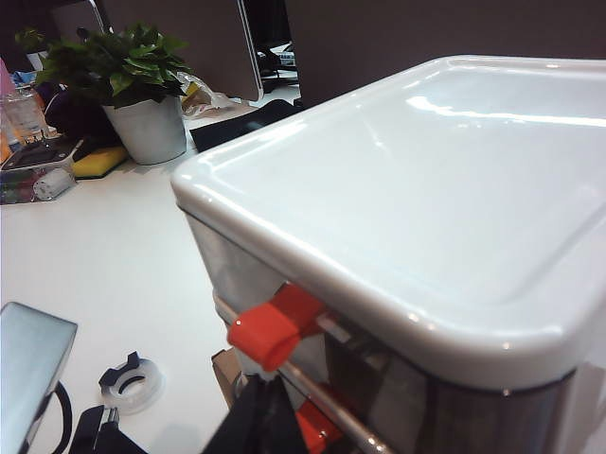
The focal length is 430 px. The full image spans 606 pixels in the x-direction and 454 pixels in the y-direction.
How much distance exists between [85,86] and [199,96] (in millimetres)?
433

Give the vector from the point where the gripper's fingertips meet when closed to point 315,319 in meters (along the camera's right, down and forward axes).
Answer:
(0.011, -0.014, 0.012)

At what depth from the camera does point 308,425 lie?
131mm

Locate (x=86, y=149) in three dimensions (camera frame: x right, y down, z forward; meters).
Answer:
(-0.484, -0.165, 0.945)

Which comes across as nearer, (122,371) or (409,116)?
(409,116)

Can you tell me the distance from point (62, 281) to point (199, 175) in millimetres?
531

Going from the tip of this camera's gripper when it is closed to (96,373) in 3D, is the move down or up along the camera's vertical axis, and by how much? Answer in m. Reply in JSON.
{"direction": "down", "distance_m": 0.105}

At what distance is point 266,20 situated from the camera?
1.25m

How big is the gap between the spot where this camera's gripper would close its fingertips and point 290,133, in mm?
91

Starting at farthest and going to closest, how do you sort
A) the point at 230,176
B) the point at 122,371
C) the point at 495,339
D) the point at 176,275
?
the point at 176,275 → the point at 122,371 → the point at 230,176 → the point at 495,339

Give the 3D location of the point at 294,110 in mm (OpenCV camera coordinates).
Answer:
(-31, -266, 991)

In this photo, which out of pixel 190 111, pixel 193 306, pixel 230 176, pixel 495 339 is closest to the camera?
pixel 495 339

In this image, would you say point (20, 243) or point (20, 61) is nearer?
point (20, 243)

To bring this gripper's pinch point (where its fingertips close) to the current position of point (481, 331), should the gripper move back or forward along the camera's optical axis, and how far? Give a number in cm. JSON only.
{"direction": "back", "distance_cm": 1.9}

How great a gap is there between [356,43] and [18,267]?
2.123 feet

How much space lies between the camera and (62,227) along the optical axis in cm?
71.3

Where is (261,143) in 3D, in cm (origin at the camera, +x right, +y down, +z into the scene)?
(-1.6, -2.9, 15.0)

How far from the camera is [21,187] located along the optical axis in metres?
0.83

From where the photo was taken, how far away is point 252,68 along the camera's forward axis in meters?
1.11

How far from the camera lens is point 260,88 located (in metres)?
1.15

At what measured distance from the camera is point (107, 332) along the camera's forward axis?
46.5 centimetres

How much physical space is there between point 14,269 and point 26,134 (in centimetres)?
72.1

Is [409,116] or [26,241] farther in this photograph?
[26,241]

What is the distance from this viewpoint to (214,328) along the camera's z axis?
1.453 feet

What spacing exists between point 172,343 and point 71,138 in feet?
2.52

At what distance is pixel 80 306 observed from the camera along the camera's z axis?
515 millimetres

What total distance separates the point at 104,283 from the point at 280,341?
51.3cm
